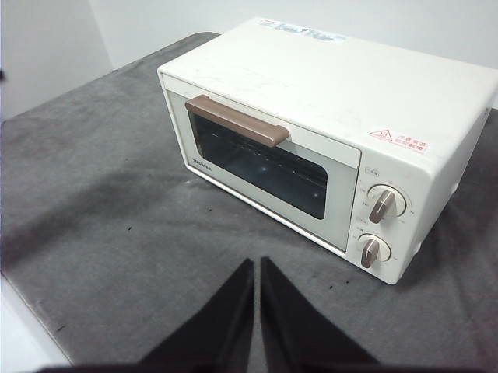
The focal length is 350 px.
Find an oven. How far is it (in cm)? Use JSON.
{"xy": [327, 132], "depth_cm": 33.2}
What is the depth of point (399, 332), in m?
0.39
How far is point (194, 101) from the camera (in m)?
0.42
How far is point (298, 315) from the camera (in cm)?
8.3
